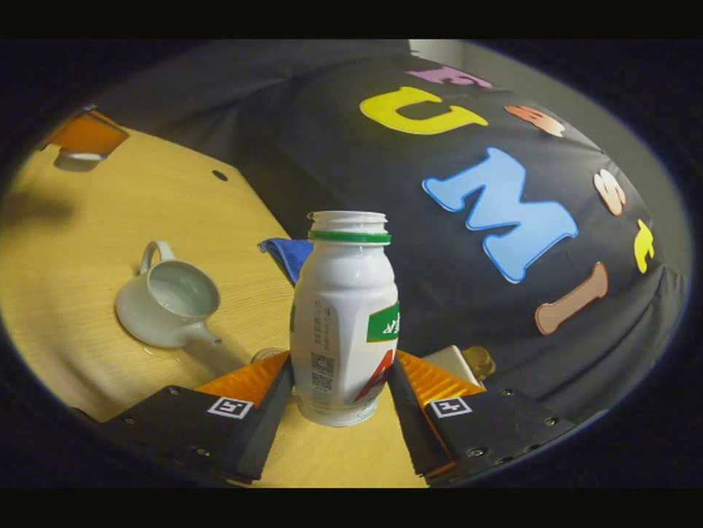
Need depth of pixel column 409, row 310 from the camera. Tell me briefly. Looks like 534 millimeters.
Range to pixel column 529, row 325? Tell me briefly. Somewhere near 449 millimeters.
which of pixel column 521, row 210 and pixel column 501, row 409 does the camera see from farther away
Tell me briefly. Pixel column 521, row 210 is farther.
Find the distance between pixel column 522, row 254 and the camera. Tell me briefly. Maybe 458 millimeters.
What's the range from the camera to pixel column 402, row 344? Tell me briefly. Roughly 545 millimeters.
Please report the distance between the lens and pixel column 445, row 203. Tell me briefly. 501 millimeters.
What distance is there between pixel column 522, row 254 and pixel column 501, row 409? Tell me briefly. Somewhere around 531 millimeters.
